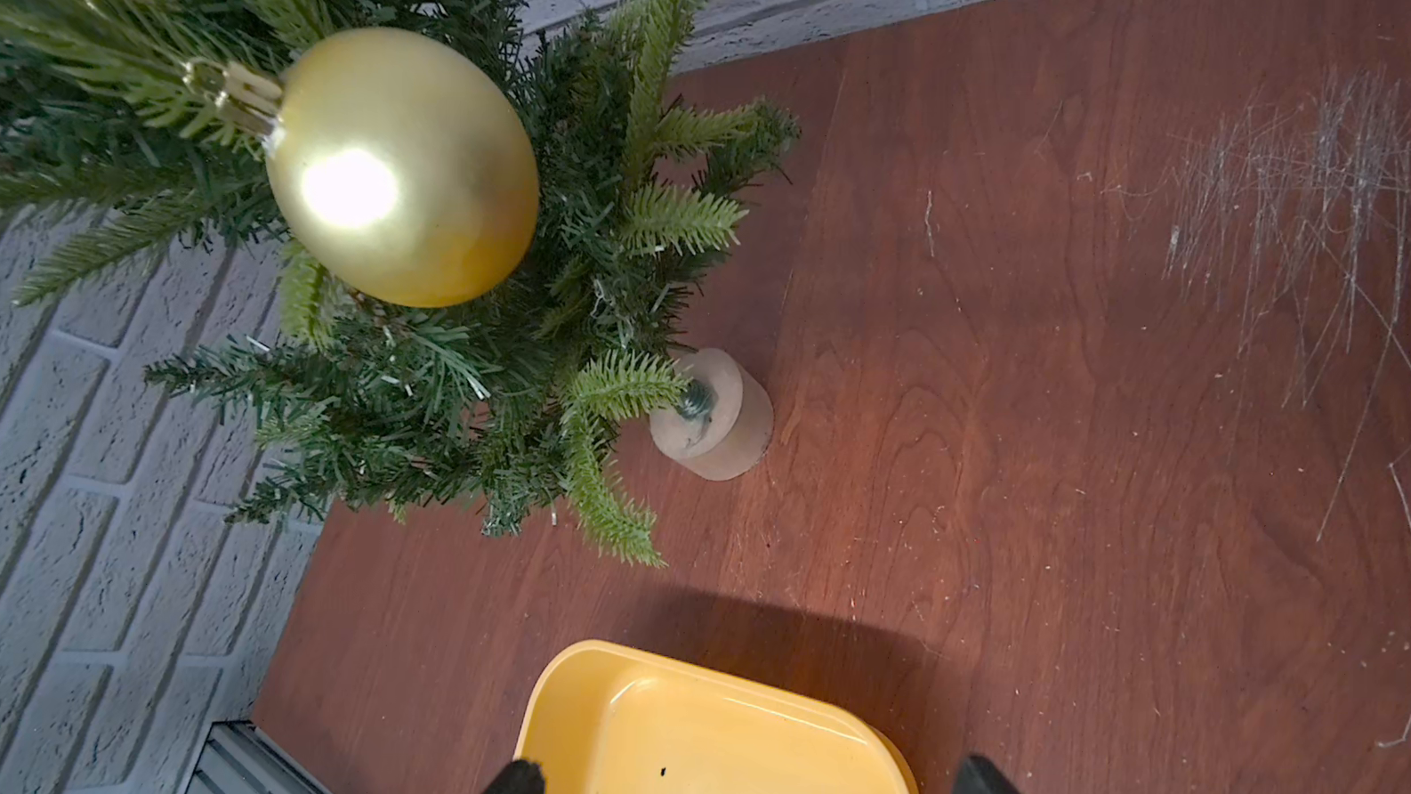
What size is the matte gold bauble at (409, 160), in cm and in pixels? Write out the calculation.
Actual size: about 5.4 cm
Opposite edges: (314, 256), (491, 79)
Size in pixels = sqrt((491 - 314)^2 + (256 - 79)^2) = 250 px
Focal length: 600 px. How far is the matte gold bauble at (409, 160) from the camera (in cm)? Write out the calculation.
Depth = focal length * actual size / size in pixels = 600 * 5.4 / 250 = 13.0 cm
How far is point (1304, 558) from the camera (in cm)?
27.2
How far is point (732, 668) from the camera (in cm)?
39.1
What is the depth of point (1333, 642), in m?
0.26
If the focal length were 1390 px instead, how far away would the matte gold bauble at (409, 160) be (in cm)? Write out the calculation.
Depth = focal length * actual size / size in pixels = 1390 * 5.4 / 250 = 30.0 cm
